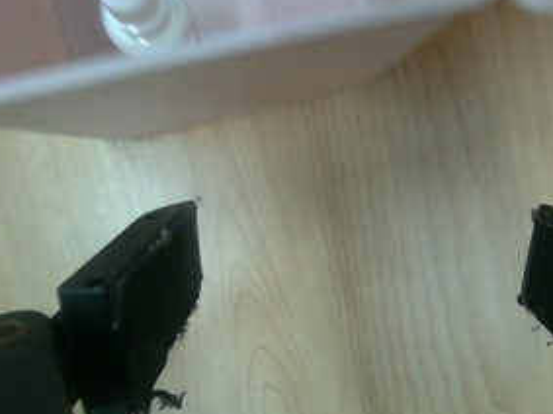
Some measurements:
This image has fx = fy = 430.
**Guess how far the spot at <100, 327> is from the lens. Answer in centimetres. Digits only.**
6.7

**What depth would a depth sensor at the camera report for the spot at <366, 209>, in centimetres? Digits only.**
21.4

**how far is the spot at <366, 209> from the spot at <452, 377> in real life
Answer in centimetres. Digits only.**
10.6

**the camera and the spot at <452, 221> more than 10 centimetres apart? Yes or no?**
Yes.

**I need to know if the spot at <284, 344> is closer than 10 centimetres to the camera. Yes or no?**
No.

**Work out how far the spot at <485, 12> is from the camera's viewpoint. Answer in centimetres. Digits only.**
20.5

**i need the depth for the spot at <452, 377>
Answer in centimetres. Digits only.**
22.3

